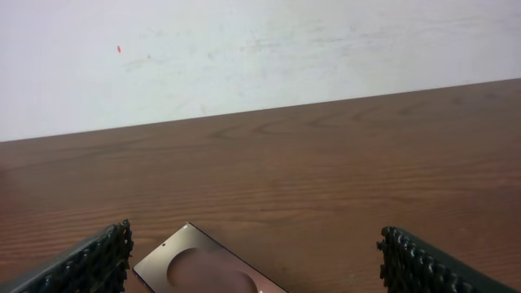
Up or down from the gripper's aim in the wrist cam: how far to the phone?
Down by 0.158 m.
